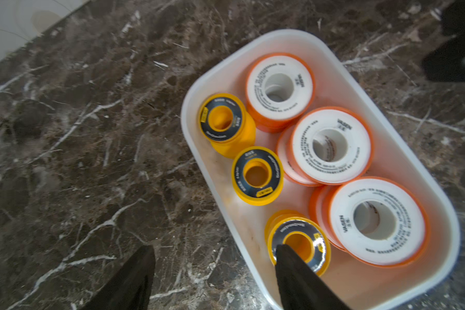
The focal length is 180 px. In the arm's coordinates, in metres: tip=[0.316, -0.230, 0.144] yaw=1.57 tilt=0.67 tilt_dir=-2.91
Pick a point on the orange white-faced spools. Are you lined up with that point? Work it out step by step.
Orange white-faced spools: at (330, 145)
Spot straight below the gripper: (228, 224)
Error right in the image ≈ 0.106 m
Error up in the image ≈ 0.073 m
Image right, in the arm's axes = (cos(yaw), sin(yaw)) = (cos(1.57), sin(1.57)) = (0.001, 1.000)
Image up, in the arm's axes = (-sin(yaw), cos(yaw)) = (-1.000, 0.001)
Move = error right × image right + error up × image up = 0.106 × (0.001, 1.000) + 0.073 × (-1.000, 0.001) = (-0.073, 0.106) m
Target = tip + move = (0.316, -0.230) + (-0.073, 0.106) = (0.243, -0.124) m
Length of the move = √((-0.073)² + 0.106²) = 0.129 m
Lined up (within 0.02 m)? 0.129 ≥ 0.02, so no
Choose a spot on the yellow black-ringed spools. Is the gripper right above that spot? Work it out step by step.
Yellow black-ringed spools: at (256, 174)
Spot straight below the gripper: (228, 224)
Error right in the image ≈ 0.031 m
Error up in the image ≈ 0.047 m
Image right, in the arm's axes = (cos(yaw), sin(yaw)) = (cos(1.57), sin(1.57)) = (0.001, 1.000)
Image up, in the arm's axes = (-sin(yaw), cos(yaw)) = (-1.000, 0.001)
Move = error right × image right + error up × image up = 0.031 × (0.001, 1.000) + 0.047 × (-1.000, 0.001) = (-0.047, 0.031) m
Target = tip + move = (0.316, -0.230) + (-0.047, 0.031) = (0.269, -0.199) m
Length of the move = √((-0.047)² + 0.031²) = 0.056 m
Lined up (within 0.02 m)? 0.056 ≥ 0.02, so no
